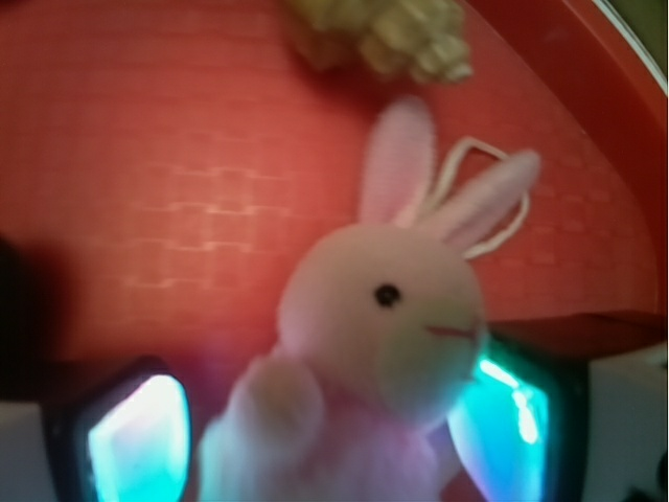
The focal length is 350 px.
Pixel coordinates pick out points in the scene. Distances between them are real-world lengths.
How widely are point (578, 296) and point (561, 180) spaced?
0.031m

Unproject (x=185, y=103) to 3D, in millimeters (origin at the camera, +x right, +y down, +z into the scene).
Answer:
(-32, -37, 81)

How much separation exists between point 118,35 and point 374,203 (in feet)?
0.250

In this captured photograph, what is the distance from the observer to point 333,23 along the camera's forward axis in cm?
6.3

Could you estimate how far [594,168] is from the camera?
8.8 cm

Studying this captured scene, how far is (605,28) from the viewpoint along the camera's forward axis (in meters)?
0.075

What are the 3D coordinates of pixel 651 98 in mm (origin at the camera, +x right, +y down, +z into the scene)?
(84, -40, 76)

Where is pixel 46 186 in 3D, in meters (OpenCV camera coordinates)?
(-0.064, -0.016, 0.077)

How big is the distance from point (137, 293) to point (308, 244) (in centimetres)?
4.1

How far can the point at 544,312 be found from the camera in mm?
85

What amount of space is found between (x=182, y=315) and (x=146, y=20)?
0.241ft

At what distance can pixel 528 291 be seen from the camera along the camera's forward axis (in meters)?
0.085

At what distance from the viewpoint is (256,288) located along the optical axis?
3.16 inches

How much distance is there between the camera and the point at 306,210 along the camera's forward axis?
8.2 cm

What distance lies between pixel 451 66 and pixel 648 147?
0.212 ft

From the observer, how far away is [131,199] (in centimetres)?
7.9

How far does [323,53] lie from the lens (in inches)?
2.81

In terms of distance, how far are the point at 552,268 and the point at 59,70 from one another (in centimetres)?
13.5
